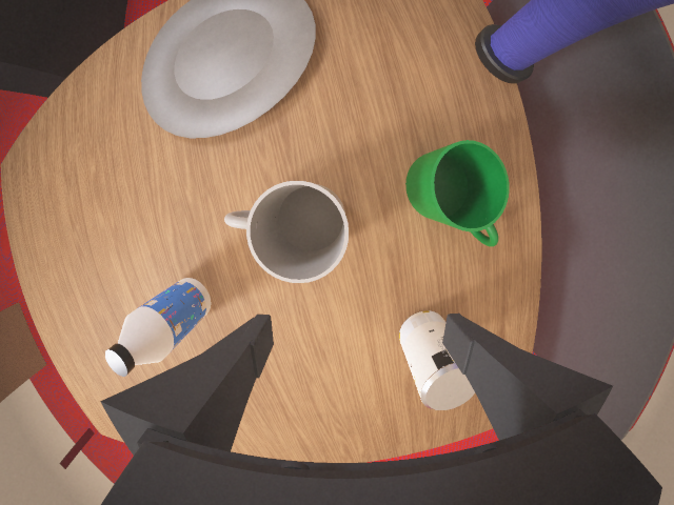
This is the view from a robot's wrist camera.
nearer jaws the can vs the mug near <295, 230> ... can
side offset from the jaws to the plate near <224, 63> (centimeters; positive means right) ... -15.3
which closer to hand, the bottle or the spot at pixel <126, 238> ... bottle
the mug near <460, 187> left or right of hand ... right
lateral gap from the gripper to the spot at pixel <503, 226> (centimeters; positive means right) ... +20.8
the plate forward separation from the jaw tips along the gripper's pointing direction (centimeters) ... 18.8
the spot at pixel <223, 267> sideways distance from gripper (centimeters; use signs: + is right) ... -15.8
